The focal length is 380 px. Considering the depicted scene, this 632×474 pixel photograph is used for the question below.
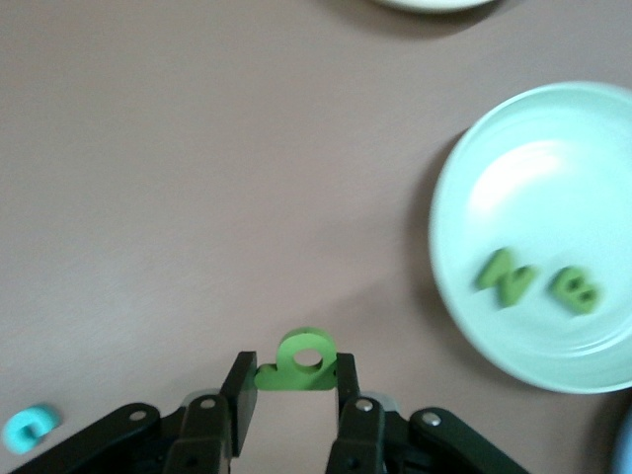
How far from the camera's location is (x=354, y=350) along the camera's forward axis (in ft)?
0.83

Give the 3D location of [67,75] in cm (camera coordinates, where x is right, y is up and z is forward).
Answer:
(-16.7, 11.0, 25.2)

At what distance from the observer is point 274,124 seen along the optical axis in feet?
0.85

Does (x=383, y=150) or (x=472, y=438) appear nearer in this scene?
(x=472, y=438)

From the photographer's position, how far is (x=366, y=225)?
0.26 meters

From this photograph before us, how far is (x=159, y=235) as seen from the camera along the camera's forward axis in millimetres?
250

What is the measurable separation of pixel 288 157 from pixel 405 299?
0.12m

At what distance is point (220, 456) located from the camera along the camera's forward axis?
0.09 m

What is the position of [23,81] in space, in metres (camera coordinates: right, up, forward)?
(-0.195, 0.105, 0.250)

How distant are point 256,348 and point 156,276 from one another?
8.0 centimetres

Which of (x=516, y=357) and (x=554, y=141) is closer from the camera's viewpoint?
(x=516, y=357)

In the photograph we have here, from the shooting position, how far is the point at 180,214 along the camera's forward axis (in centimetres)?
25.1

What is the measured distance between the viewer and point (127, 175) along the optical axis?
251 mm

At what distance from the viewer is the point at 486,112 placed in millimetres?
270

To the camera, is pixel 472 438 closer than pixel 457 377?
Yes

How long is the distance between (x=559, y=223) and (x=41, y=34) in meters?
0.37

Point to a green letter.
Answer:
(299, 358)

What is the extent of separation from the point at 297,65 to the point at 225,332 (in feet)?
0.61
